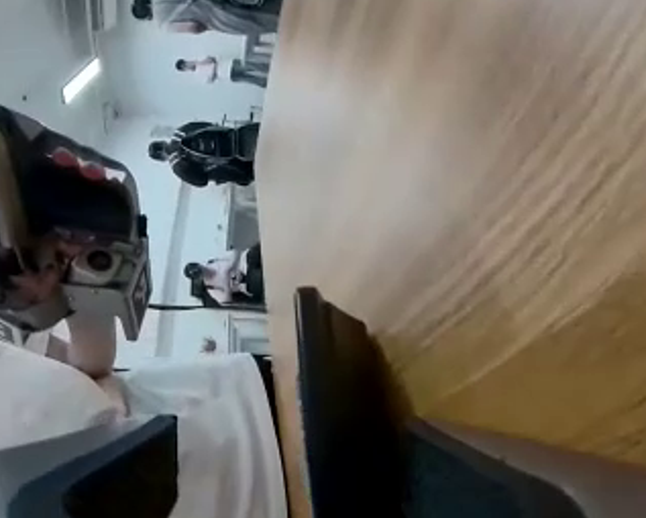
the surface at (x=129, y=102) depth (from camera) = 191.6 in
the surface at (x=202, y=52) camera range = 170.0 in
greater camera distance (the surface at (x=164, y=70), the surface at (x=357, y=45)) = The surface at (x=164, y=70)
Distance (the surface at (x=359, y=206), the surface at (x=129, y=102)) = 262.0 in
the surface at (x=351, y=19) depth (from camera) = 7.8 in
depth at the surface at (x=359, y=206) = 7.5 in
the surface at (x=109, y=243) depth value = 7.5 in
